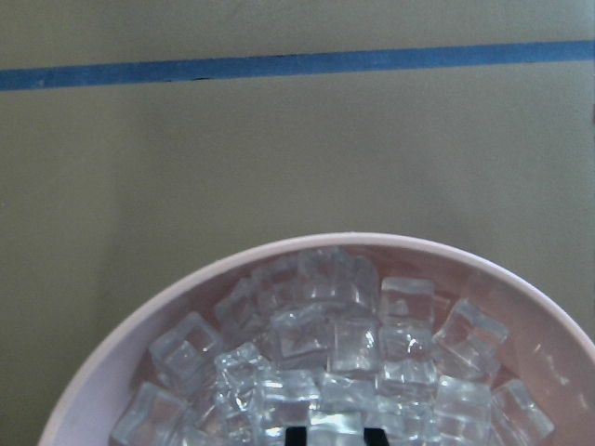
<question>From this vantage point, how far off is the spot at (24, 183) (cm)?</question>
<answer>21.5 centimeters</answer>
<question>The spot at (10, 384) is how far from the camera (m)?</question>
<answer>0.224 meters</answer>
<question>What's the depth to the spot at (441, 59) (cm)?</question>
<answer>22.4 centimeters</answer>
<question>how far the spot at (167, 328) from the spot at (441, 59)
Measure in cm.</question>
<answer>18.7 centimeters</answer>
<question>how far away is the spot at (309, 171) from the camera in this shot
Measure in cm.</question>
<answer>22.4 centimeters</answer>
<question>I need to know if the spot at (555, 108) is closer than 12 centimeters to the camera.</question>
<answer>No</answer>
